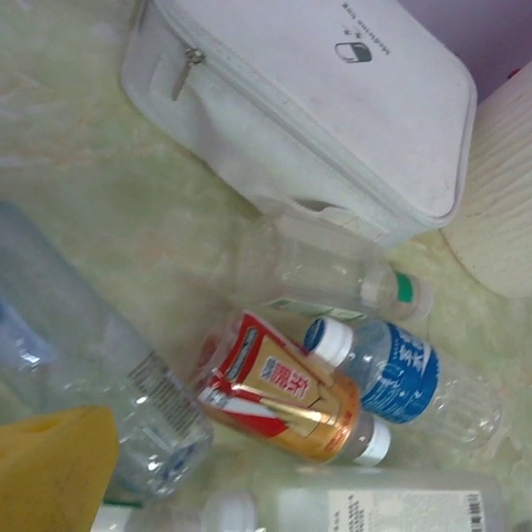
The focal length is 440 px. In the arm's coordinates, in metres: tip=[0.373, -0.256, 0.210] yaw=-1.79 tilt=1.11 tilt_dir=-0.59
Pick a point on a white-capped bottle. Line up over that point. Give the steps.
White-capped bottle: pixel (299, 265)
Where the gripper would land: (152, 444)
Error right in the picture ≈ 0.066 m
Error up in the picture ≈ 0.107 m
Picture right, in the arm's axes = (cos(yaw), sin(yaw)) = (cos(-1.79), sin(-1.79)) = (-0.217, -0.976)
Picture up, in the arm's axes = (-sin(yaw), cos(yaw)) = (0.976, -0.217)
Move = error right · picture right + error up · picture up = 0.066 · (-0.217, -0.976) + 0.107 · (0.976, -0.217) = (0.090, -0.088) m
Target = tip + move = (0.373, -0.256) + (0.090, -0.088) = (0.463, -0.344) m
Length of the move = √(0.090² + (-0.088)²) = 0.126 m
Already lined up (within 0.02 m)? 0.126 ≥ 0.02, so no
